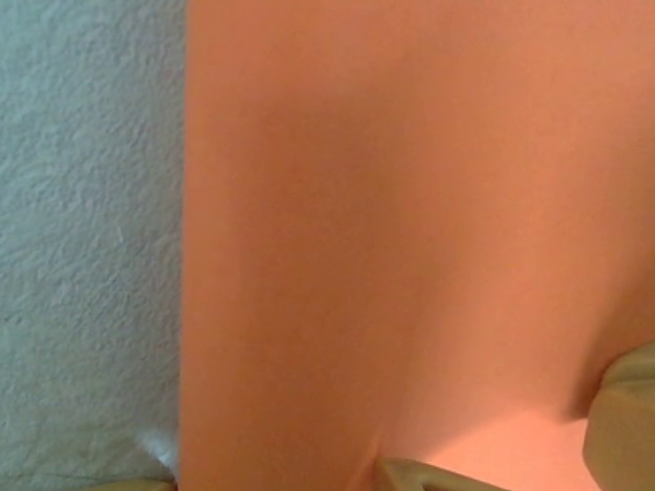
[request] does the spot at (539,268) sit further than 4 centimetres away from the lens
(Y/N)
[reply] Y
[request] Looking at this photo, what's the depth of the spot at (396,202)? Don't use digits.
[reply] Eight centimetres
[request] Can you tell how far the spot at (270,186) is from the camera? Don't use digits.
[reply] Seven centimetres
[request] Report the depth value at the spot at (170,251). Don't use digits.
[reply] Seven centimetres
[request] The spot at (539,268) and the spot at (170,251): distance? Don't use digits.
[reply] Five centimetres
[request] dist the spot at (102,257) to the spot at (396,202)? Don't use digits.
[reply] Four centimetres
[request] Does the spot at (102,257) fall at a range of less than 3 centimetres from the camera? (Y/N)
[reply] N
